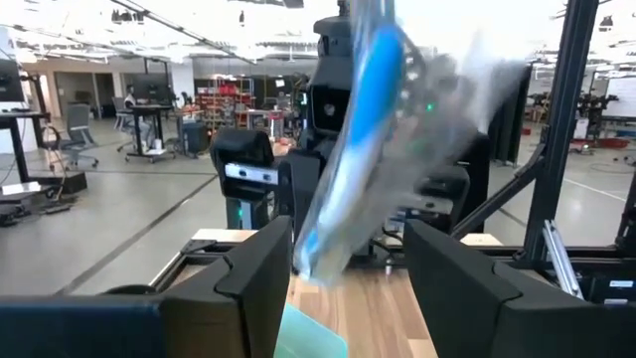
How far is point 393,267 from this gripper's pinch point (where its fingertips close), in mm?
587

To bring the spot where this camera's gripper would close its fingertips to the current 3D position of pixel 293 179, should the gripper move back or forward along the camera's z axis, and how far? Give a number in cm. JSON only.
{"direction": "forward", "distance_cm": 11.0}

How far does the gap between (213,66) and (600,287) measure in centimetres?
538.0

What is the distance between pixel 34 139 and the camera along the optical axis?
434.0 centimetres

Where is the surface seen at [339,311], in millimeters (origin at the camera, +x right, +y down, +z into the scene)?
(32, 214, 529)

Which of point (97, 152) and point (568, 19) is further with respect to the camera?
point (97, 152)

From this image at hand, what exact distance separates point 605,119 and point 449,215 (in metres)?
6.111

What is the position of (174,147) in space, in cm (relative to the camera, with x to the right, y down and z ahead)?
(-256.9, -59.9, 566.6)

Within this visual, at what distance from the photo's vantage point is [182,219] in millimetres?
3211

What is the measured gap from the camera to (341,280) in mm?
619

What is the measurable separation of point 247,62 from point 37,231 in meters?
3.529

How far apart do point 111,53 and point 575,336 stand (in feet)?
19.609

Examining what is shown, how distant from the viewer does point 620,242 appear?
704 mm

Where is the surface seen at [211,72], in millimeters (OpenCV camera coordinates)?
(-1731, -1744, 5108)

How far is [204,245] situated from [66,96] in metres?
5.558

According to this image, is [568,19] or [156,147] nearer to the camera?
[568,19]

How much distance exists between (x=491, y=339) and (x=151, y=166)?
5.917 m

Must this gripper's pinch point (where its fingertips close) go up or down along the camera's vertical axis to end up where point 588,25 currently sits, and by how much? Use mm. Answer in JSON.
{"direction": "up", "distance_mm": 277}

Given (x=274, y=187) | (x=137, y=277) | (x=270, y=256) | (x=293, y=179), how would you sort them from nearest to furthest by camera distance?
(x=270, y=256) < (x=293, y=179) < (x=274, y=187) < (x=137, y=277)

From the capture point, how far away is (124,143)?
5.550 m

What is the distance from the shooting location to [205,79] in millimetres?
5132

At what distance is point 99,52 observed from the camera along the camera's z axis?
4720 mm

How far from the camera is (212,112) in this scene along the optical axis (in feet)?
17.386

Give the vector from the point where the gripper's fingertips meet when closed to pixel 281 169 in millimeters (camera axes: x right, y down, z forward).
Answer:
(-37, -28, 121)

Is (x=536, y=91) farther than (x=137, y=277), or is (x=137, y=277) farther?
(x=536, y=91)

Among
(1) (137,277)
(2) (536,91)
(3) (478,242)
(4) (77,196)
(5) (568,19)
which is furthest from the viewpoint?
(2) (536,91)

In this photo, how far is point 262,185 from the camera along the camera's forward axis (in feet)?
0.858
